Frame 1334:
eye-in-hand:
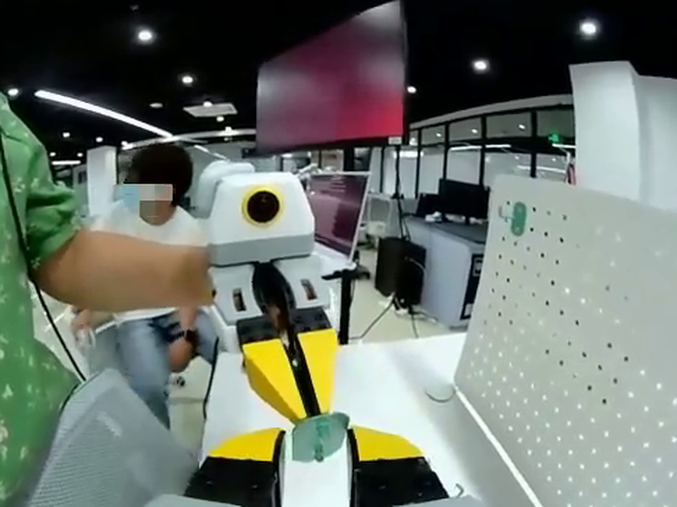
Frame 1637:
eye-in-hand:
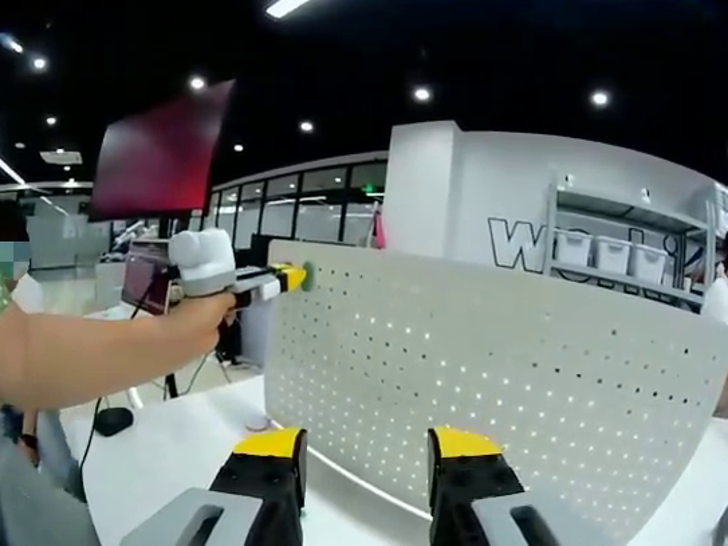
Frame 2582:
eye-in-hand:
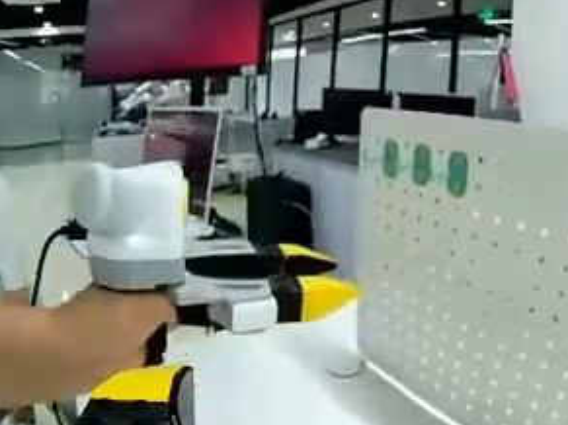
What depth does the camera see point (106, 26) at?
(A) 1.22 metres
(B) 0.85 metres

B

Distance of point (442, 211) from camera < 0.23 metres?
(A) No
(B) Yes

A

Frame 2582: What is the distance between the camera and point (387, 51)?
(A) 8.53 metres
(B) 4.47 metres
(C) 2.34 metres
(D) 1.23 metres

B

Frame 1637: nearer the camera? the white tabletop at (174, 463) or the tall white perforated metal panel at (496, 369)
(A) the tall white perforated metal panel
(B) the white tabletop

A

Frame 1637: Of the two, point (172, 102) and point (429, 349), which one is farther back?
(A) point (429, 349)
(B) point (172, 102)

B

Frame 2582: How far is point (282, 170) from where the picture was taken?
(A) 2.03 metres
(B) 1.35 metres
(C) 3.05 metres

C

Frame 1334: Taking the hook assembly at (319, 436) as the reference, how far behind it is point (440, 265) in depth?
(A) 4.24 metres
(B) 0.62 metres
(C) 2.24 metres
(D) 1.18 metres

C

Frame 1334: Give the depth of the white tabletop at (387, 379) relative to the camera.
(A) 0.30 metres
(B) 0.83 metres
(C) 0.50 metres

C

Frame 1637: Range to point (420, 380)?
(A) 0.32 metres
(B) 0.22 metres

A

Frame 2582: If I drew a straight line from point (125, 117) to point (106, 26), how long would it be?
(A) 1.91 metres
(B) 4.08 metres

B

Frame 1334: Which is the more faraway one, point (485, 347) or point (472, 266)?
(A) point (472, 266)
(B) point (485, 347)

A

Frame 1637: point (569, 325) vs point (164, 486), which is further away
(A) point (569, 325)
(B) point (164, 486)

B

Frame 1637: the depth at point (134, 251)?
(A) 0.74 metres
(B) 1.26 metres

A

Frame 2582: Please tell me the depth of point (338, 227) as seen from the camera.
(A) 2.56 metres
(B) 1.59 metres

A

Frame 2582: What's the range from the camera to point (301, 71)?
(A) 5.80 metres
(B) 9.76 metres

A

